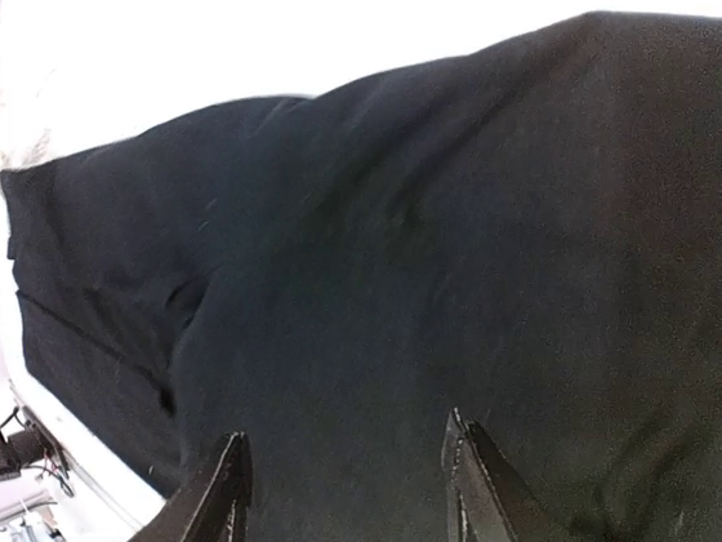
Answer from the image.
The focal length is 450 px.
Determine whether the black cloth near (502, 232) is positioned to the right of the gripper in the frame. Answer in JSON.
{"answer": true}

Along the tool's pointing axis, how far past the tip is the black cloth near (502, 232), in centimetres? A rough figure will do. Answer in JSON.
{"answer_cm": 5}

